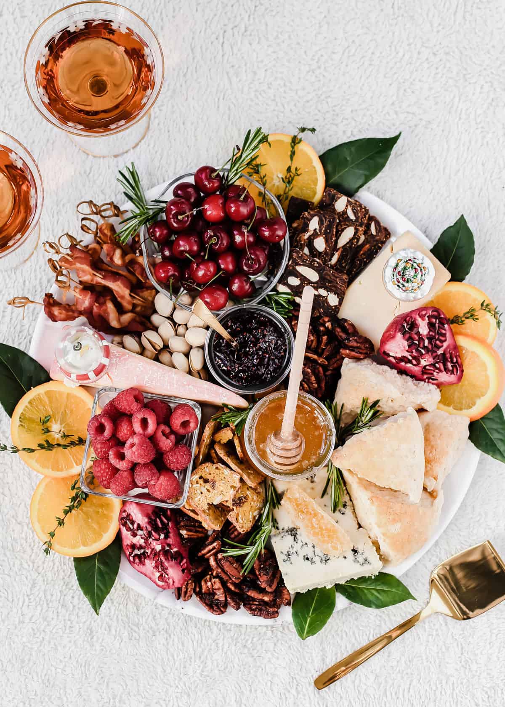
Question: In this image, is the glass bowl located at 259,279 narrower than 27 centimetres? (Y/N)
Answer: Y.

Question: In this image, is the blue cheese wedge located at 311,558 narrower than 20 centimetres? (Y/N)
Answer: Y.

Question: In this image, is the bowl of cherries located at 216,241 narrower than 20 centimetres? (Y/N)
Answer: Y.

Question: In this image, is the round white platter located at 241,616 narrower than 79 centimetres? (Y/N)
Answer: Y.

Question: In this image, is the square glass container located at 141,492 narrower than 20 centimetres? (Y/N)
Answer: Y.

